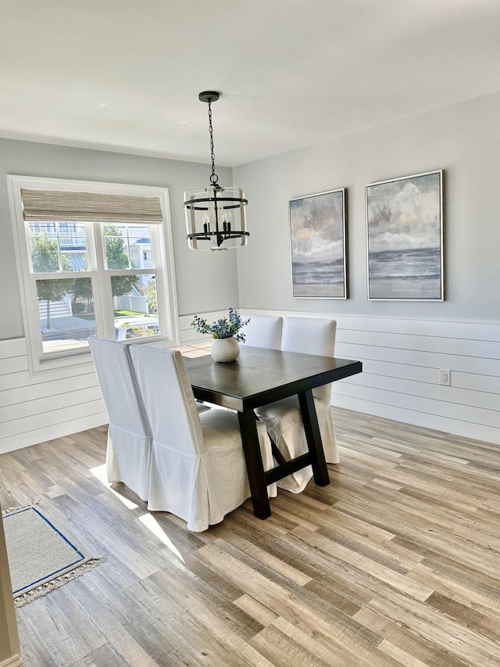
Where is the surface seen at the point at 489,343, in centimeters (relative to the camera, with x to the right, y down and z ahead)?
(169, 7, 341)

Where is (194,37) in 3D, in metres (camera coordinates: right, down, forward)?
(-0.25, -1.35, 2.20)

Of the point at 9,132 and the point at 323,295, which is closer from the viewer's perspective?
the point at 9,132

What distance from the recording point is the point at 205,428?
8.94 feet

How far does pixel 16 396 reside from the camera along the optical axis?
3.81 metres

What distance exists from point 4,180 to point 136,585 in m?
3.08

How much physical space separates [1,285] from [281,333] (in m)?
2.18

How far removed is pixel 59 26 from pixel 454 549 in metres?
2.93

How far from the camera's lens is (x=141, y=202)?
4.47 m

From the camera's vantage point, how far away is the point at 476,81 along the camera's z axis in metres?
2.96

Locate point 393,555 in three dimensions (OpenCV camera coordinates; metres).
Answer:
(0.67, 1.03, 2.25)

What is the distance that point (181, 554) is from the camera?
7.70 ft

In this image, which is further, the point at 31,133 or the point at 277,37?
the point at 31,133

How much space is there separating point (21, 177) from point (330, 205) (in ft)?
8.35

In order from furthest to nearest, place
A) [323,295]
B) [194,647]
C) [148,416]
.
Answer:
[323,295] → [148,416] → [194,647]

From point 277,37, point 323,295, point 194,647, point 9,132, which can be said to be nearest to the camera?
point 194,647

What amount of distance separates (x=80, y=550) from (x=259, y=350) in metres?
1.77

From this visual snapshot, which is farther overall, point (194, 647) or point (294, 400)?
point (294, 400)

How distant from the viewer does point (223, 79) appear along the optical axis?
2707 millimetres

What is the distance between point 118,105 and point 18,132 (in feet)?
3.27

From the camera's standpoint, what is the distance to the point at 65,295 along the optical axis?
4098 mm

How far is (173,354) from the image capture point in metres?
2.35

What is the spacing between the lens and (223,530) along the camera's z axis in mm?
2529
